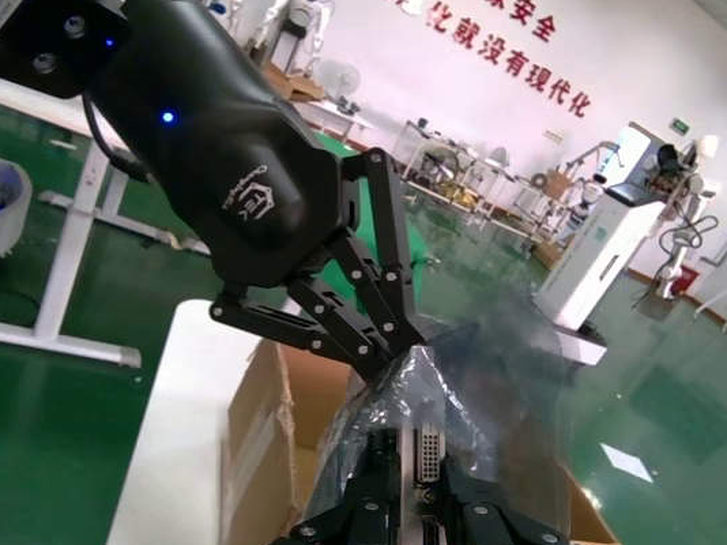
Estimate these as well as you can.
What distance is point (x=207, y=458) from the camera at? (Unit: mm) 568 mm
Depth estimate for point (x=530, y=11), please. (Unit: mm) 5741 mm
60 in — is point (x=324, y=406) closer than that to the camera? yes
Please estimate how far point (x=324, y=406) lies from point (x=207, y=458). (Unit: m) 0.134 m
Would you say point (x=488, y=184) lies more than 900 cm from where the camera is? no
